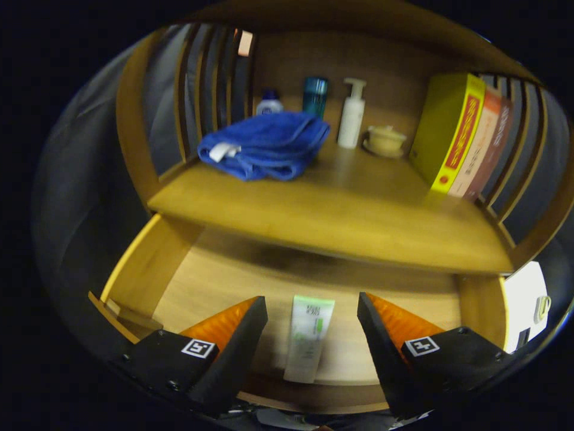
Input: Say which is more distant from the camera: the small lidded cup at pixel (x=385, y=140) or the folded blue towel at pixel (x=263, y=143).
Output: small lidded cup
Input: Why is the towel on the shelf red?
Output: The towel isn't red; it's blue.
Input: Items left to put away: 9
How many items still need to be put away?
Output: 9 items
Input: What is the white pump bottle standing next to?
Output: It stands next to a small lidded pot on the wooden shelf.
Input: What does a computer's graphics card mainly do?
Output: Renders images for the display
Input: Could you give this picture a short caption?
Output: Gripper reaching into an open wooden drawer
